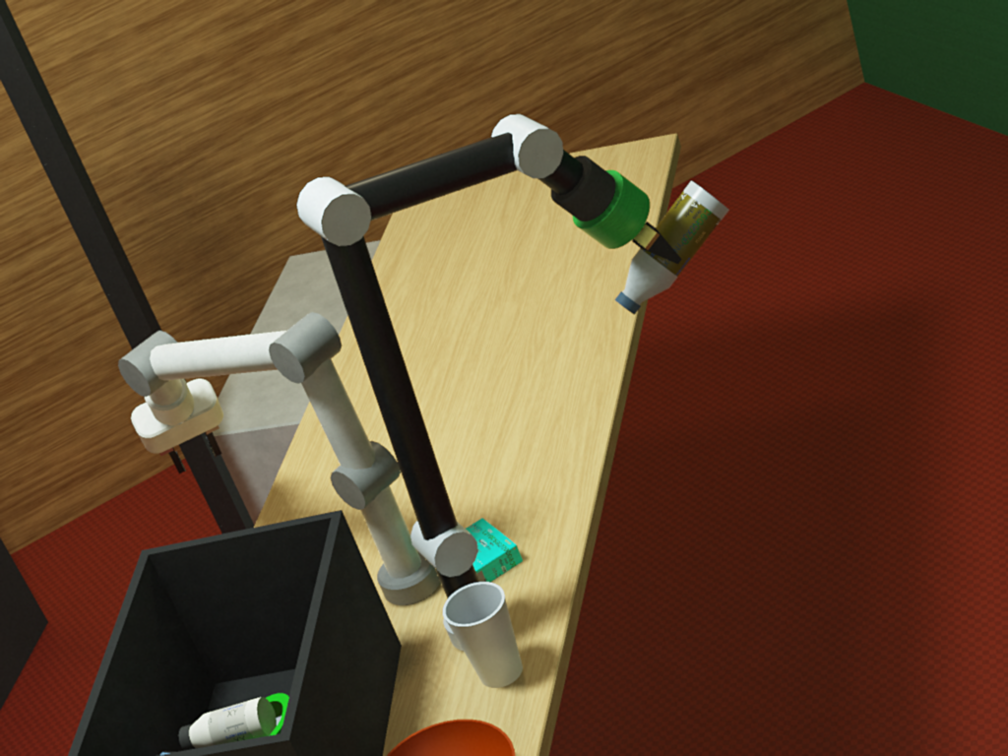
Input: between the spot at pixel (97, 620) and the spot at pixel (377, 745) which is further from camera
1: the spot at pixel (377, 745)
2: the spot at pixel (97, 620)
Output: 2: the spot at pixel (97, 620)
Input: Compare the depth of the bottle at (683, 239) and the spot at pixel (197, 442); which is closer to the camera?
1: the bottle at (683, 239)
2: the spot at pixel (197, 442)
Output: 1: the bottle at (683, 239)
Input: which one closer to camera, the spot at pixel (515, 672) or the spot at pixel (367, 535)?
1: the spot at pixel (515, 672)
2: the spot at pixel (367, 535)
Output: 1: the spot at pixel (515, 672)
Input: What distance separates the cup at (484, 632) from the spot at pixel (218, 624)?
1: 0.2 m
2: 0.7 m
3: 0.1 m
4: 0.4 m
Output: 4: 0.4 m
Input: what is distance of the cup at (484, 632) to the camera
1: 10.2 m
2: 22.0 m
3: 2.2 m
4: 4.7 m
Output: 3: 2.2 m
Input: How far from the spot at pixel (377, 745) is the bottle at (683, 239)?
1: 0.7 m
2: 1.3 m
3: 0.4 m
Output: 1: 0.7 m
Input: At what distance from the camera does the spot at pixel (218, 624) appear?
1: 3.8 m
2: 6.3 m
3: 10.3 m
4: 2.3 m
Output: 4: 2.3 m
